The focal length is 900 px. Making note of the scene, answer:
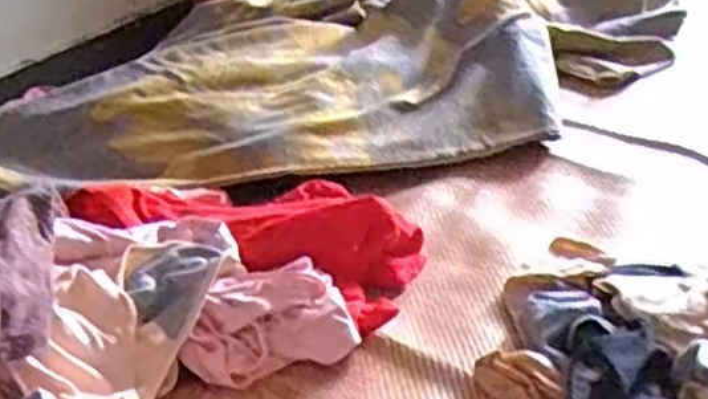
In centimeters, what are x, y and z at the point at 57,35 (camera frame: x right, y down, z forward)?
(-89.7, -49.8, 266.2)

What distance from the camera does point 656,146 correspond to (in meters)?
1.083

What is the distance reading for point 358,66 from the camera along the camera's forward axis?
1.137 meters

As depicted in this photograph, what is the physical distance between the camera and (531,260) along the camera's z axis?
2.861 ft

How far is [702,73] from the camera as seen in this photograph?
1274 mm

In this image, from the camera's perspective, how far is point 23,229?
2.262 ft

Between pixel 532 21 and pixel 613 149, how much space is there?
0.242m

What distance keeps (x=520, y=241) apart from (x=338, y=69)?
0.362 meters

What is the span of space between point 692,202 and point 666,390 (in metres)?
0.354

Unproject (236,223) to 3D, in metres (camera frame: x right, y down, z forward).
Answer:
(-0.110, 0.022, 0.834)

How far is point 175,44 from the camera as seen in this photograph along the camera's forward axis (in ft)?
3.803

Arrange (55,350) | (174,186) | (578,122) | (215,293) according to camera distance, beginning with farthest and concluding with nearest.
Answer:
(578,122)
(174,186)
(215,293)
(55,350)

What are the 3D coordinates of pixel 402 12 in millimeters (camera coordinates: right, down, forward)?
(68, -265, 1265)

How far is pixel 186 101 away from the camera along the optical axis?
1081 millimetres

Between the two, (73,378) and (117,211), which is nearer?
(73,378)

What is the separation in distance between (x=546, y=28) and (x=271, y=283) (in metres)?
0.649

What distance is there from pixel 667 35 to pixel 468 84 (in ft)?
1.425

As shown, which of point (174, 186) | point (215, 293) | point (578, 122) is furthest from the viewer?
point (578, 122)

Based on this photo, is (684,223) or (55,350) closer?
(55,350)

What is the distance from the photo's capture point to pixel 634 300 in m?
0.783

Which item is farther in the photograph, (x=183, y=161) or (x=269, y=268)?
(x=183, y=161)

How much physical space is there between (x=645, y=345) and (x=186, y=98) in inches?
24.14

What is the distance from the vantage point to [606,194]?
997 millimetres
